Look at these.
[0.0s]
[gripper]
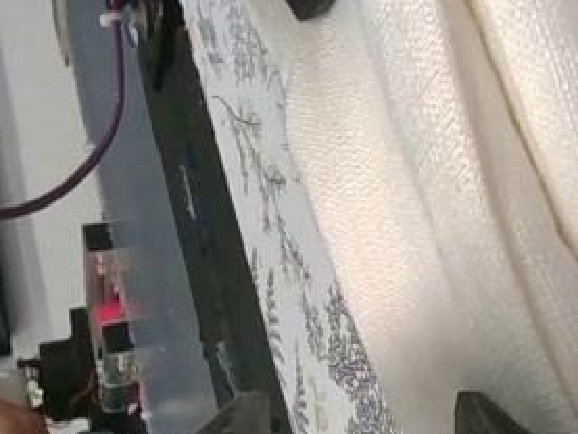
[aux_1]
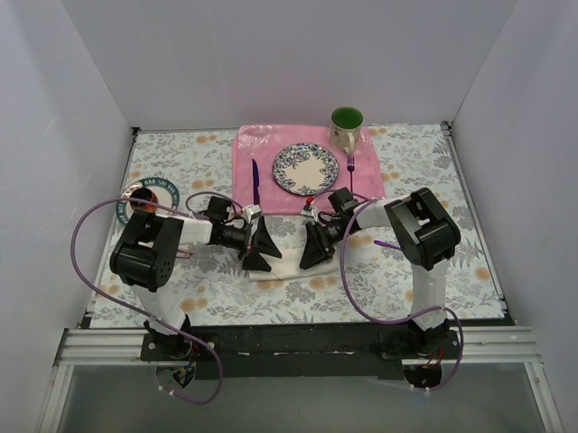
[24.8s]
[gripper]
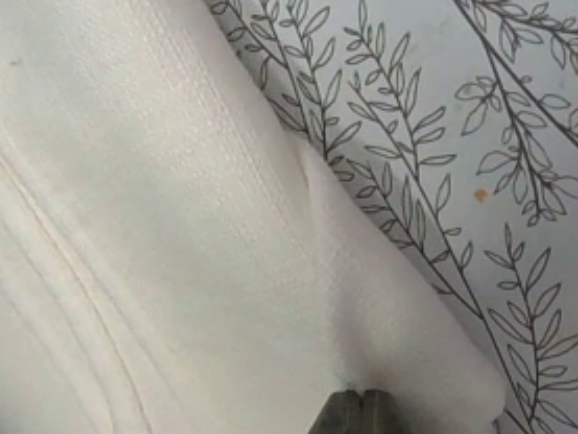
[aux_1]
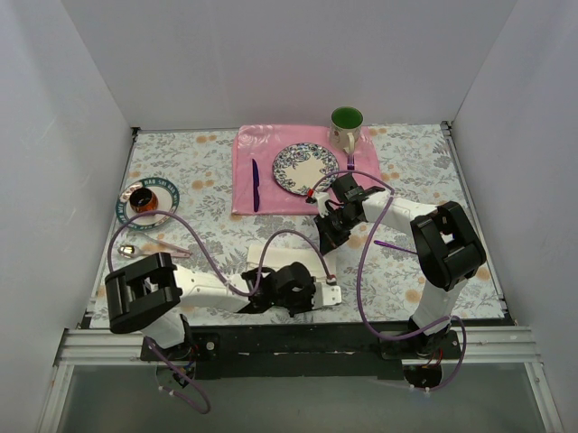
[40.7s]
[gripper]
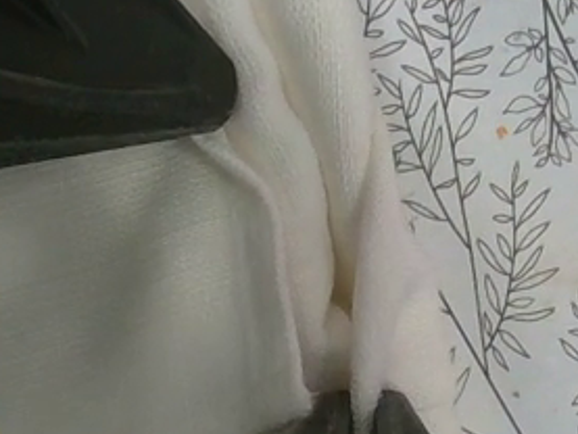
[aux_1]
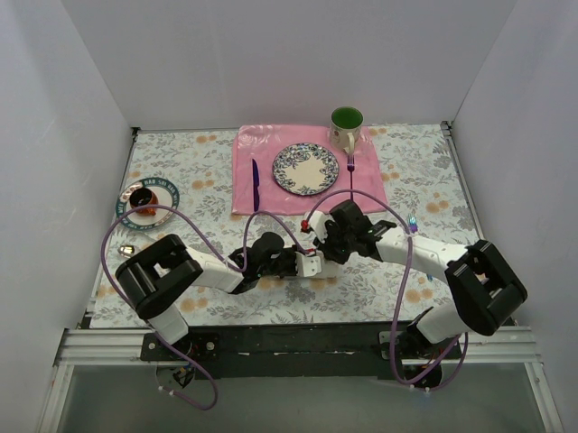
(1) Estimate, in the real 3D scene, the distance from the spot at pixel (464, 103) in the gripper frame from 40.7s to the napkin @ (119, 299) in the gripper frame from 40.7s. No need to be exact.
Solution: ~73 mm
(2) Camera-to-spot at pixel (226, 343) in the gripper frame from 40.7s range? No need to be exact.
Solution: ~142 mm
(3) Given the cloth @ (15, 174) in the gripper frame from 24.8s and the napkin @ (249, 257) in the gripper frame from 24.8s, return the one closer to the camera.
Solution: the napkin
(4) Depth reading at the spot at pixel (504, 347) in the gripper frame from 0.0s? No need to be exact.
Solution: ~116 mm
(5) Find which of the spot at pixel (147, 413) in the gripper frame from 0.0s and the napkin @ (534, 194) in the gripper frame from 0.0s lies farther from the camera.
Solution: the spot at pixel (147, 413) in the gripper frame from 0.0s
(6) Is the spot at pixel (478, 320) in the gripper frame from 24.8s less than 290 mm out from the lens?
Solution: yes
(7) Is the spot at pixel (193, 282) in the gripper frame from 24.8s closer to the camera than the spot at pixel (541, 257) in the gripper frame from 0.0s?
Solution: no
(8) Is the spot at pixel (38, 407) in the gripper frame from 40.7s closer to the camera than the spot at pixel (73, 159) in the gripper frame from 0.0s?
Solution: yes
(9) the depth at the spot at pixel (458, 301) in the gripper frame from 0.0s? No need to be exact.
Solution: ~129 mm
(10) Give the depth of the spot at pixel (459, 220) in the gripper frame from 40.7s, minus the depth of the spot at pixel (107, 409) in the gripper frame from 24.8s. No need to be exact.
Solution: -40 mm
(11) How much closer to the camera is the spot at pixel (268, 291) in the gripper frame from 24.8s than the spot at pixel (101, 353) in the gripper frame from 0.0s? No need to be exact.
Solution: 752 mm
